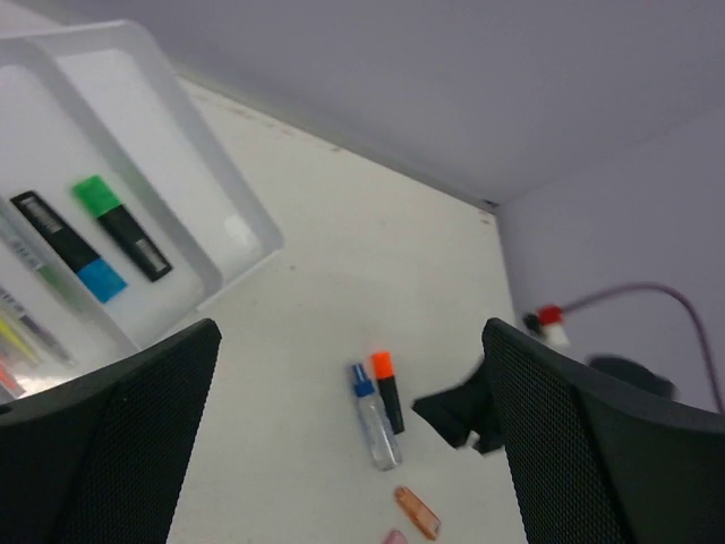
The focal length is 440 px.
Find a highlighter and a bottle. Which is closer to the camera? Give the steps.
Highlighter: pixel (96, 274), depth ~ 36.6 cm
Bottle: pixel (370, 410), depth ~ 52.8 cm
Depths: 36.6 < 52.8
Closer to the camera: highlighter
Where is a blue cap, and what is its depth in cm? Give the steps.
Location: (364, 388)
Edges: (355, 364), (366, 396)
Apparent size = sqrt((366 - 355)**2 + (396 - 364)**2) = 34 px
Real size ~ 4.0 cm
Depth = focal length * real size / apparent size = 440 * 4.0 / 34 = 51.8 cm
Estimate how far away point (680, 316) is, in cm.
73.0
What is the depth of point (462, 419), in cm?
45.2
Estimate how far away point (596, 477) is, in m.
0.08
